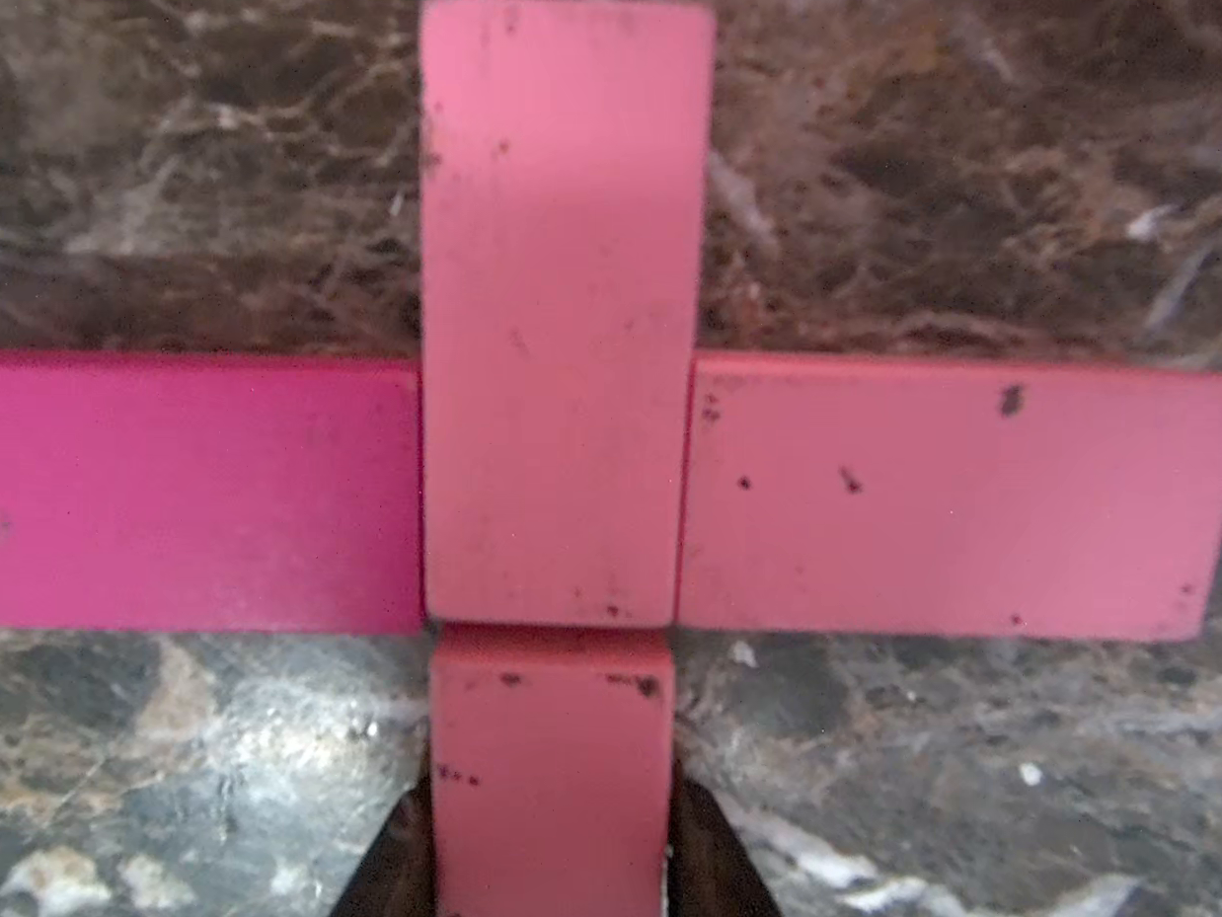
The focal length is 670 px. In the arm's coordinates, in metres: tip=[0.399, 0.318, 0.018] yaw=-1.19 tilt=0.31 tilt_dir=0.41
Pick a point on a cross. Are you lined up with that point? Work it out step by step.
Cross: at (143, 494)
Spot straight below the gripper: (553, 815)
Gap right in the image ≈ -0.046 m
Gap up in the image ≈ 0.047 m
Image right, in the arm's axes = (cos(yaw), sin(yaw)) = (cos(-1.19), sin(-1.19)) = (0.372, -0.928)
Image up, in the arm's axes = (-sin(yaw), cos(yaw)) = (0.928, 0.372)
Move = gap right · image right + gap up · image up = -0.046 · (0.372, -0.928) + 0.047 · (0.928, 0.372) = (0.027, 0.060) m
Goal = tip + move = (0.399, 0.318) + (0.027, 0.060) = (0.426, 0.378) m
Distance to move = √(0.027² + 0.060²) = 0.066 m
Lined up (within 0.02 m)? 0.066 ≥ 0.02, so no
